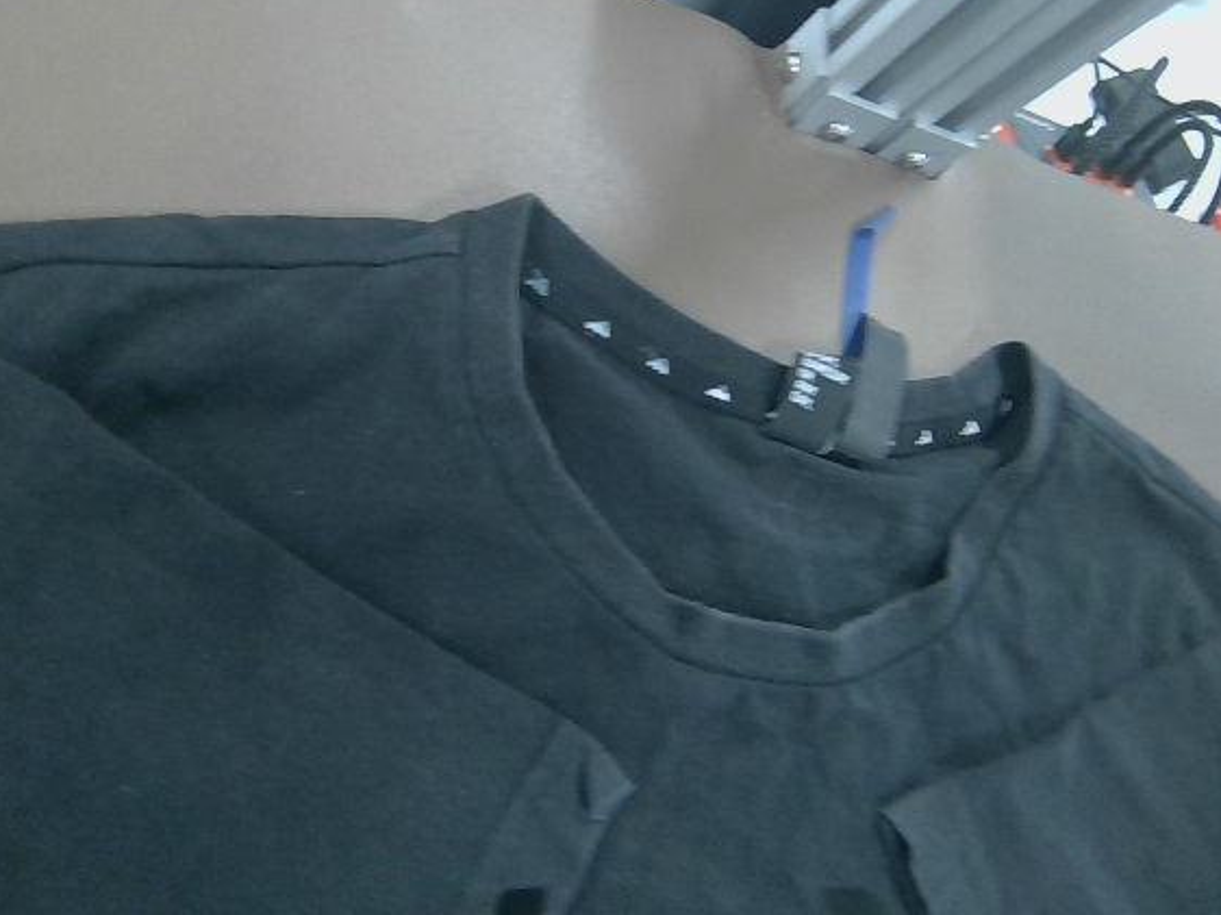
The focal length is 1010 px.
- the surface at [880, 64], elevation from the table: 4.2 cm.
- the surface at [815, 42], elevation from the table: 2.4 cm.
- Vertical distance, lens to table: 25.0 cm.
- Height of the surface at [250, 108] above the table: 0.0 cm.
